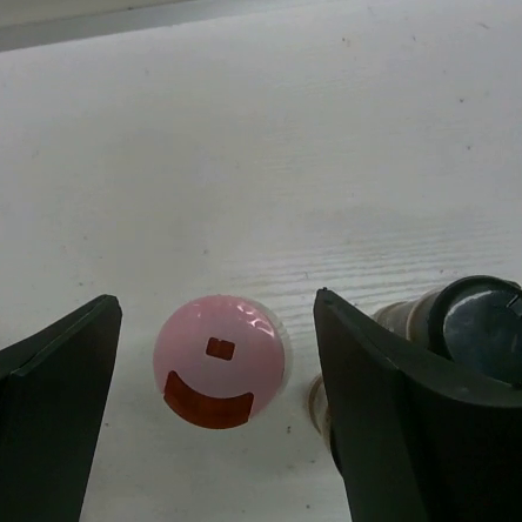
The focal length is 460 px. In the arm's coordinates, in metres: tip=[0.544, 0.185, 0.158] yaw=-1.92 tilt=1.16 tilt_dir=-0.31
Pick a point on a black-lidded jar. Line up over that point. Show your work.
Black-lidded jar: pixel (481, 322)
Where the gripper would land: (221, 311)
Gap right in the picture ≈ 0.090 m
Gap up in the picture ≈ -0.005 m
Picture right, in the arm's axes = (cos(yaw), sin(yaw)) = (cos(-1.92), sin(-1.92)) = (-0.342, -0.940)
Picture up, in the arm's axes = (-sin(yaw), cos(yaw)) = (0.940, -0.342)
Move = gap right · picture right + gap up · picture up = 0.090 · (-0.342, -0.940) + (-0.005) · (0.940, -0.342) = (-0.035, -0.083) m
Goal = tip + move = (0.544, 0.185) + (-0.035, -0.083) = (0.509, 0.102) m
Distance to move = √((-0.035)² + (-0.083)²) = 0.090 m
Already lined up (within 0.02 m)? 0.090 ≥ 0.02, so no
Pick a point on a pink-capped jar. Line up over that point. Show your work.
Pink-capped jar: pixel (222, 354)
Where the gripper would land: (221, 311)
Gap right in the picture ≈ 0.000 m
Gap up in the picture ≈ -0.015 m
Picture right, in the arm's axes = (cos(yaw), sin(yaw)) = (cos(-1.92), sin(-1.92)) = (-0.342, -0.940)
Picture up, in the arm's axes = (-sin(yaw), cos(yaw)) = (0.940, -0.342)
Move = gap right · picture right + gap up · picture up = 0.000 · (-0.342, -0.940) + (-0.015) · (0.940, -0.342) = (-0.014, 0.005) m
Goal = tip + move = (0.544, 0.185) + (-0.014, 0.005) = (0.530, 0.190) m
Distance to move = √((-0.014)² + 0.005²) = 0.015 m
Already lined up (within 0.02 m)? 0.015 < 0.02, so yes
